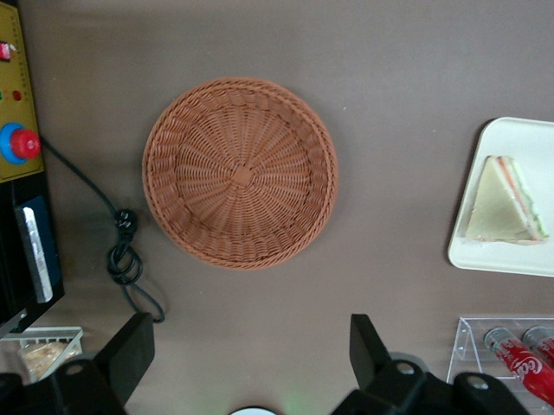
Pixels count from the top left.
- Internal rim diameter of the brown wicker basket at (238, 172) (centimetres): 27.5 cm
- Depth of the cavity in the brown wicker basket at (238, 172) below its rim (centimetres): 4.4 cm
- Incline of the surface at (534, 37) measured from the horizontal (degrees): 0°
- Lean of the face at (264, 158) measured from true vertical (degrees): 87°
